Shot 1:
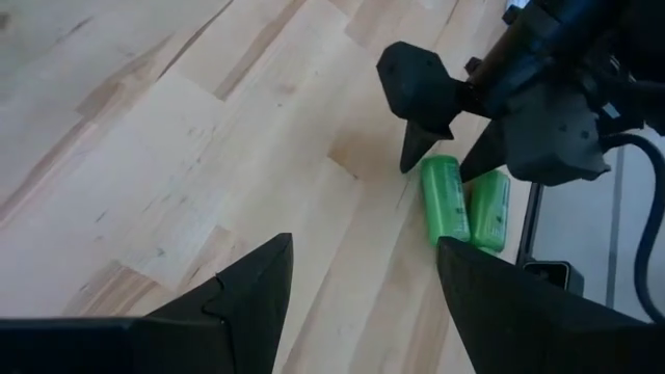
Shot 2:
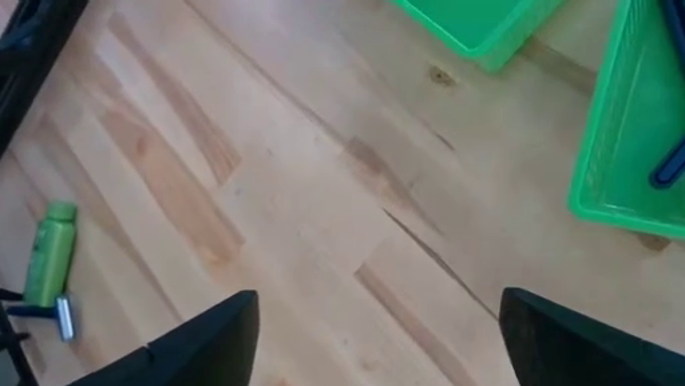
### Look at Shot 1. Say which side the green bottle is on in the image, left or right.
Right

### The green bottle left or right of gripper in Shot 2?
Left

